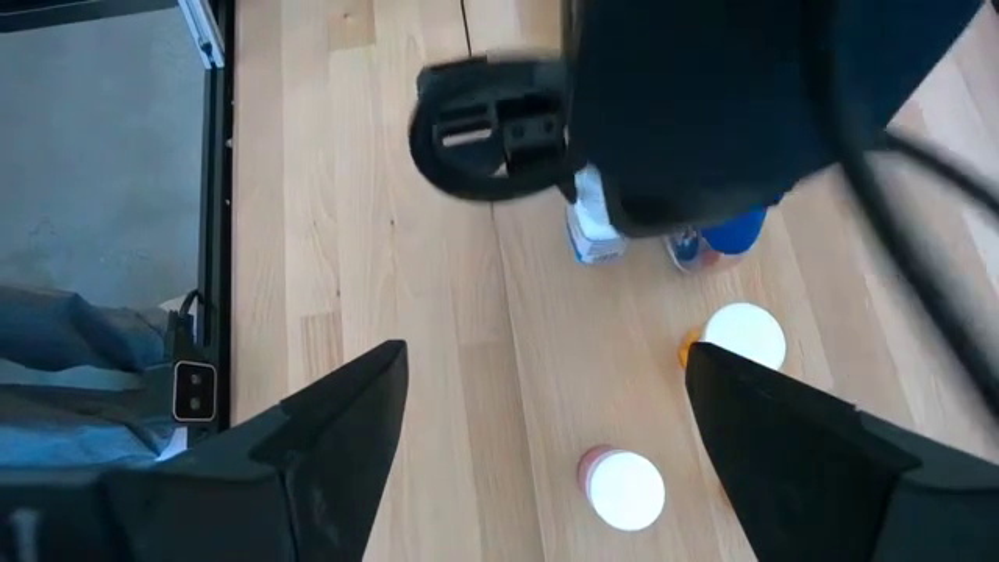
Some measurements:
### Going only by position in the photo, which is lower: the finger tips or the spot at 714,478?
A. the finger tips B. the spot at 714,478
B

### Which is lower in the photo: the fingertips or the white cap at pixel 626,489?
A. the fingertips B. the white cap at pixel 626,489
B

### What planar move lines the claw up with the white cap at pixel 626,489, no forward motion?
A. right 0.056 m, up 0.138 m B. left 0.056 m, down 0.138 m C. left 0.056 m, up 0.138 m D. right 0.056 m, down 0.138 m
D

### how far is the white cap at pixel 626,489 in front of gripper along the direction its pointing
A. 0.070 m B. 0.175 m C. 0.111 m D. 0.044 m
C

